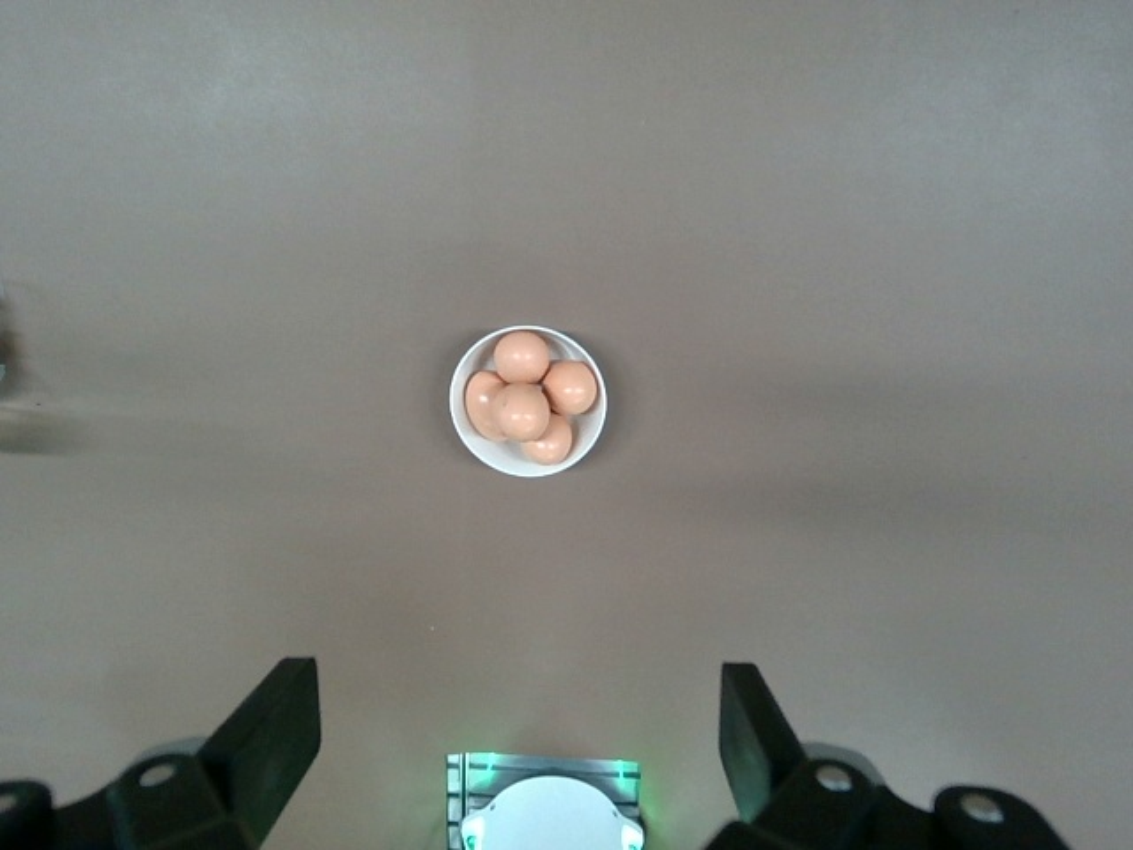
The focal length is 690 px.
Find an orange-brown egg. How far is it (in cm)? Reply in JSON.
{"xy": [572, 388], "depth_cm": 51.2}
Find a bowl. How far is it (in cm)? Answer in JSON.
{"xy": [505, 459], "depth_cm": 54.6}
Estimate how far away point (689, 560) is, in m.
0.611
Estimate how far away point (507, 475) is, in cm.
59.0
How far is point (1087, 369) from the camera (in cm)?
54.8
